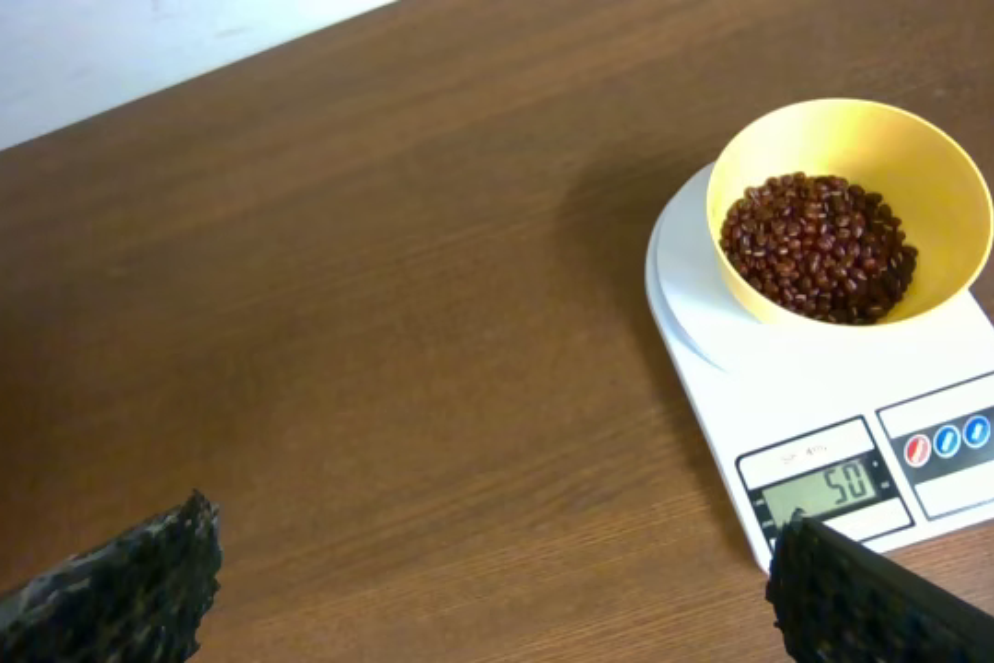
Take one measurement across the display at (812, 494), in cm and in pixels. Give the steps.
True size: about 5.0 cm
Opposite edges: (770, 508), (868, 477)
Size in pixels = sqrt((868 - 770)^2 + (508 - 477)^2) = 103 px
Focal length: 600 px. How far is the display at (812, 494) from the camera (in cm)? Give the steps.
Depth = focal length * true size / size in pixels = 600 * 5.0 / 103 = 29.1 cm
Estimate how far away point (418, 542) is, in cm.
33.3
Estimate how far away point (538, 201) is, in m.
0.40
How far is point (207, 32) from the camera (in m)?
0.47
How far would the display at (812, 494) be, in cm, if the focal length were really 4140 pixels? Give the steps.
Depth = focal length * true size / size in pixels = 4140 * 5.0 / 103 = 201.0 cm
